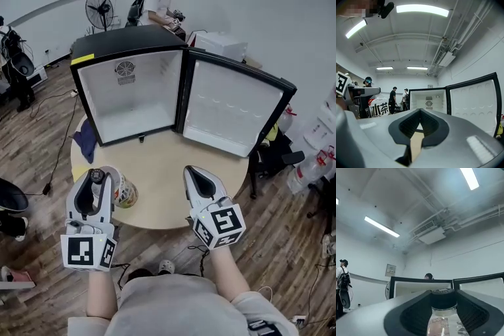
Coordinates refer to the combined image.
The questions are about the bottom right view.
From the camera, the spot at <487, 243> is more distant than the spot at <420, 279> by 1.28 meters.
From the camera, the spot at <447, 252> is more distant than the spot at <491, 222> by 1.05 meters.
From the camera, the spot at <385, 219> is more distant than the spot at <481, 194> by 1.54 meters.
